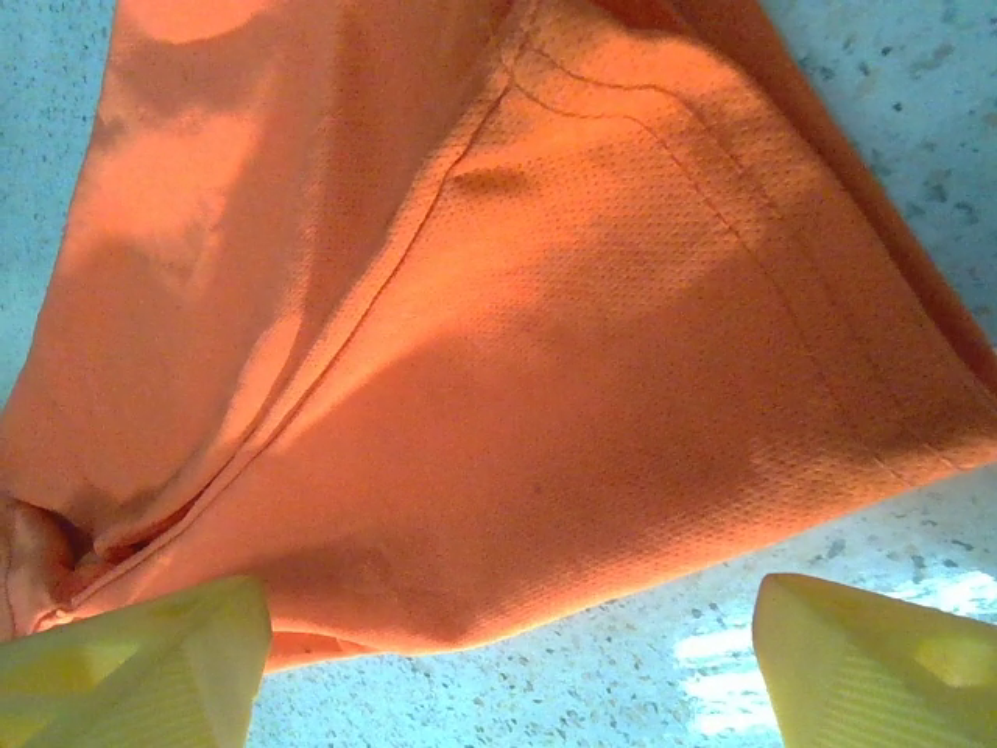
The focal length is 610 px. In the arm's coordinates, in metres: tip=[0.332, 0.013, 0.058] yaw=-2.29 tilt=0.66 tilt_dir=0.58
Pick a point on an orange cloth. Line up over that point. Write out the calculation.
Orange cloth: at (465, 320)
Spot straight below the gripper: (630, 500)
Offset right in the image ~ -0.043 m
Offset up in the image ~ 0.033 m
Image right, in the arm's axes = (cos(yaw), sin(yaw)) = (cos(-2.29), sin(-2.29)) = (-0.659, -0.752)
Image up, in the arm's axes = (-sin(yaw), cos(yaw)) = (0.752, -0.659)
Move = offset right * image right + offset up * image up = -0.043 * (-0.659, -0.752) + 0.033 * (0.752, -0.659) = (0.053, 0.011) m
New position = tip + move = (0.332, 0.013) + (0.053, 0.011) = (0.385, 0.024) m
Distance to move = sqrt(0.053**2 + 0.011**2) = 0.054 m
Lined up before the move (within 0.02 m)? 0.054 >= 0.02, so no
